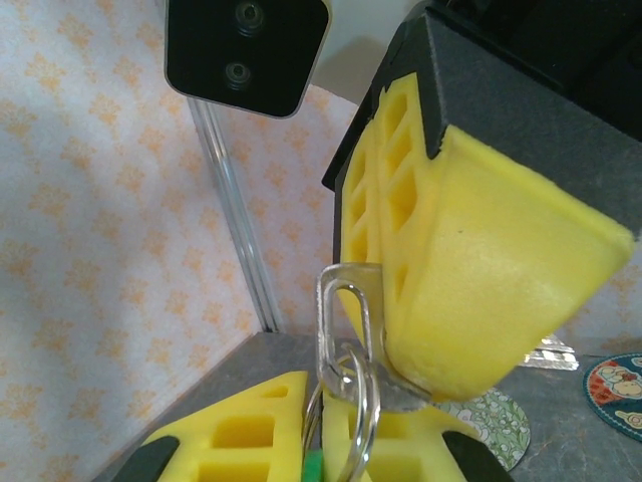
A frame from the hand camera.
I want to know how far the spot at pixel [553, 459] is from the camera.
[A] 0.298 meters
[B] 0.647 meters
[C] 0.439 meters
C
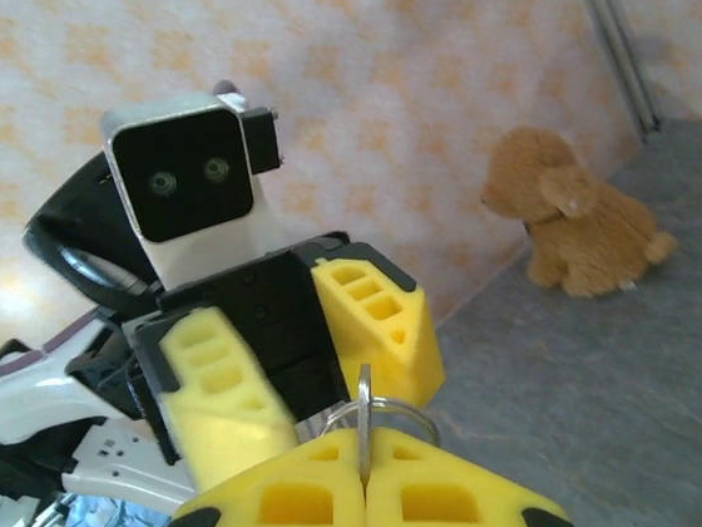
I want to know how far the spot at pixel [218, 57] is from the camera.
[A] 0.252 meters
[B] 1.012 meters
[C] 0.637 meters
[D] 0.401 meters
C
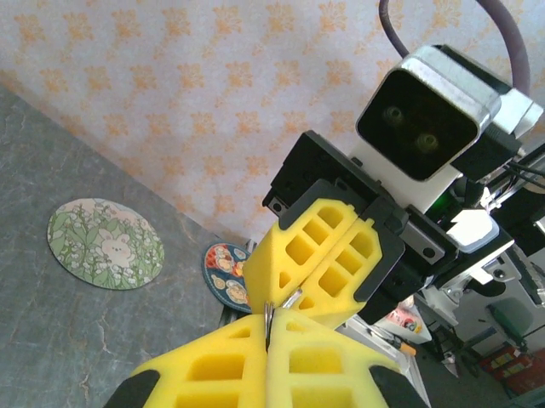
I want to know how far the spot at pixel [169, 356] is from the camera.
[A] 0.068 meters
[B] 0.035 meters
A
